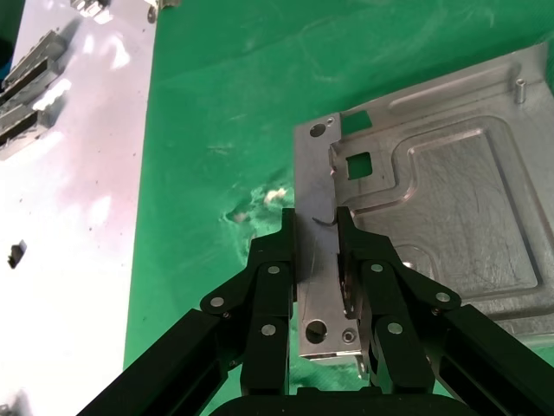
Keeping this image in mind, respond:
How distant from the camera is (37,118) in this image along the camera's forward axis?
22.32 inches

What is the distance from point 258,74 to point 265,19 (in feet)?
0.137

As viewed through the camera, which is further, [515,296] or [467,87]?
[467,87]

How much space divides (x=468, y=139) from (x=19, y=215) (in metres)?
0.602

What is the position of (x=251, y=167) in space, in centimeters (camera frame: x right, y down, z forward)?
(-1.5, -2.4, 22.3)

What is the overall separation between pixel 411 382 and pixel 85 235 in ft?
1.550

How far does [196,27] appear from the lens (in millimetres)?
283

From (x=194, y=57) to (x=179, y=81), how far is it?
0.020m

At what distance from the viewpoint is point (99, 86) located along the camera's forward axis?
54.1 cm

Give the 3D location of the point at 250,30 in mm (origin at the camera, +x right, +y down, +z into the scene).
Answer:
(-18, -120, 256)

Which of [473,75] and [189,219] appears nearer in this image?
[473,75]

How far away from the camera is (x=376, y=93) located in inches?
7.76

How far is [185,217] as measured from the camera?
237 millimetres

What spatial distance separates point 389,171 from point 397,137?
0.018 metres

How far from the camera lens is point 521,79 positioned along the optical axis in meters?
0.163

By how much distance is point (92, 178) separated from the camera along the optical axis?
494 millimetres

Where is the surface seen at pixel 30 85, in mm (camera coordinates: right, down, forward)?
(-387, -193, 604)

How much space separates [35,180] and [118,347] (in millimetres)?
307

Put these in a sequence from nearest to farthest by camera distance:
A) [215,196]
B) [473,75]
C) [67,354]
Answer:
[473,75], [215,196], [67,354]

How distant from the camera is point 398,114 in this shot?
187mm

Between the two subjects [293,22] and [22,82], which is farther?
[22,82]

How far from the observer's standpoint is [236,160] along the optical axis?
0.230 meters

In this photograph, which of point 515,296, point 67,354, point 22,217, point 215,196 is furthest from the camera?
point 22,217
